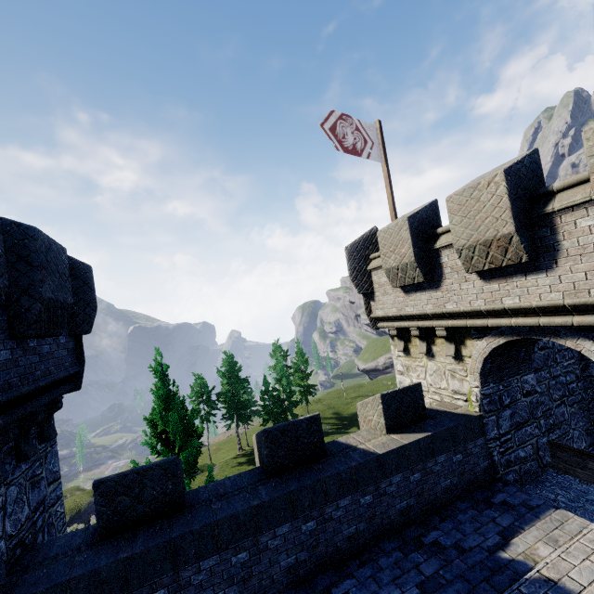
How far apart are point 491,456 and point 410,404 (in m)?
2.42

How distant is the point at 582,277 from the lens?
201 inches

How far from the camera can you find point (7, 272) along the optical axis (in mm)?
4715

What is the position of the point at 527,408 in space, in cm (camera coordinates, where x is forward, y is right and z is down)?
(818, 635, 308)

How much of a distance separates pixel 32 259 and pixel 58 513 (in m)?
5.68

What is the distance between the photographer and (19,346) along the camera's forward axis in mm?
4891

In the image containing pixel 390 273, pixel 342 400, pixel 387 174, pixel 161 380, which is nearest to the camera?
pixel 390 273

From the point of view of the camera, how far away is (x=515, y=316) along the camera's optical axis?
6.32 m

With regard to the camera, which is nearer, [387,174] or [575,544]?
[575,544]

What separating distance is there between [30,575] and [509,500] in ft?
30.0

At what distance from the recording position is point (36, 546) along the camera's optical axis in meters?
5.12

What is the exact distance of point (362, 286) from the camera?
1064cm

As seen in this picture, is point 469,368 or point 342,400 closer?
point 469,368

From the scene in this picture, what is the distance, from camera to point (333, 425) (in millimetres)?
45750

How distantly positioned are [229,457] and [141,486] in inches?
1559

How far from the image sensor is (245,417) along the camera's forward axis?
39.0 metres

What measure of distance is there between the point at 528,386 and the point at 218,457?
143ft

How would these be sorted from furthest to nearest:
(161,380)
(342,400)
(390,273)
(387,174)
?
(342,400) → (161,380) → (387,174) → (390,273)

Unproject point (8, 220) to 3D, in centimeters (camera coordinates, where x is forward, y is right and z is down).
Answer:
(479, -465, -124)

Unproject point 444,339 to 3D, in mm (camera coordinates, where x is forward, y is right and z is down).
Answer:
(8391, 4156, 1193)

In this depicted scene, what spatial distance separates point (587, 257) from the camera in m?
5.03

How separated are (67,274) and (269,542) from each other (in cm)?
645

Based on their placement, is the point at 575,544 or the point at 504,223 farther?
the point at 504,223
